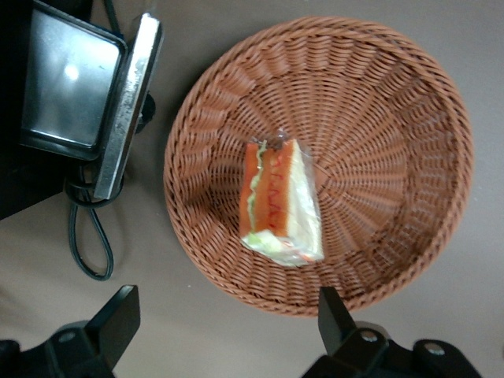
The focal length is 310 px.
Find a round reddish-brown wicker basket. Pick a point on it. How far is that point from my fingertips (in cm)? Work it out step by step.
Where the fingertips would meet: at (231, 291), depth ~ 16.3 cm
Round reddish-brown wicker basket: at (394, 117), depth ~ 31.4 cm
Ahead = object depth - fingertip depth = 31.4 - 16.3 = 15.1 cm
Right of the fingertips ~ 15.7 cm
Down from the fingertips ~ -13.0 cm
Distance = sqrt(ahead**2 + right**2 + down**2) = sqrt(15.1**2 + 15.7**2 + (-13.0)**2) = 25.4 cm
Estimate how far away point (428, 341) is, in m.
0.10
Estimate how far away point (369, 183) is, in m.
0.33
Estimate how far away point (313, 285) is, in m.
0.35
